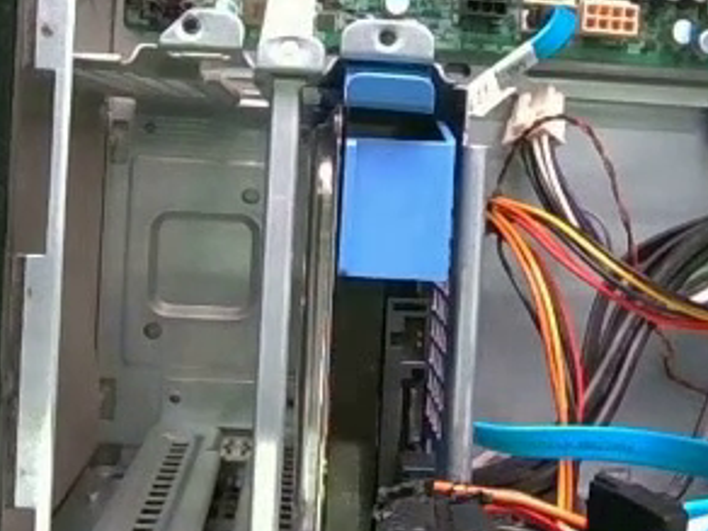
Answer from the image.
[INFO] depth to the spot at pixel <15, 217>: 16.5 cm
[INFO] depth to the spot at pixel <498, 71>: 27.0 cm
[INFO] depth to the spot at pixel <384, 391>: 19.1 cm
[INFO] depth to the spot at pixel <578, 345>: 31.2 cm
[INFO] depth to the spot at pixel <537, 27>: 31.2 cm
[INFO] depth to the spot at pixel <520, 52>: 27.0 cm
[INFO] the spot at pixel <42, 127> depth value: 16.9 cm
